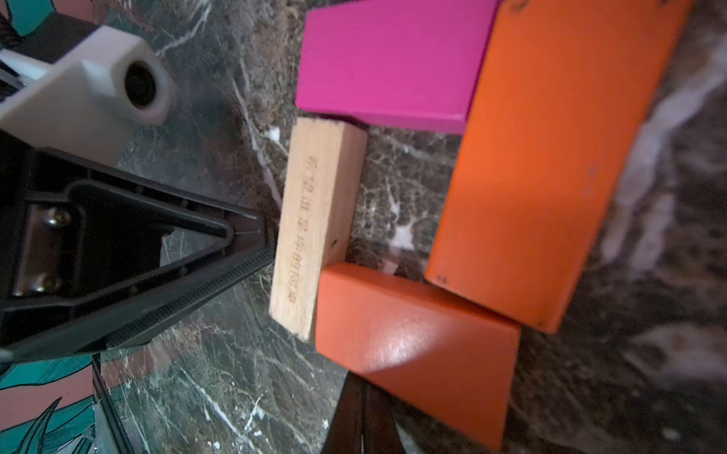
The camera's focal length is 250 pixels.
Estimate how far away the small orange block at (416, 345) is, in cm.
7.0
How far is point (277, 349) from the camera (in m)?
0.13
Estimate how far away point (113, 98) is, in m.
0.12
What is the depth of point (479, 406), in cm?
6.2
